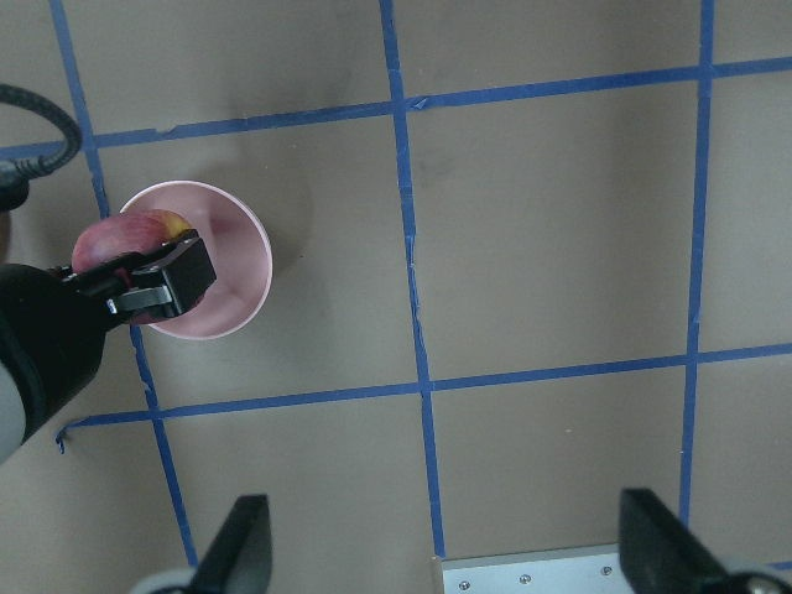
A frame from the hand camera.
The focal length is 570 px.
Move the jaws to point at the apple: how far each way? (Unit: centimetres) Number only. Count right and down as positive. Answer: (-17.5, -7.9)
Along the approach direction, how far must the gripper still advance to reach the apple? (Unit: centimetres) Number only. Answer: 20.6
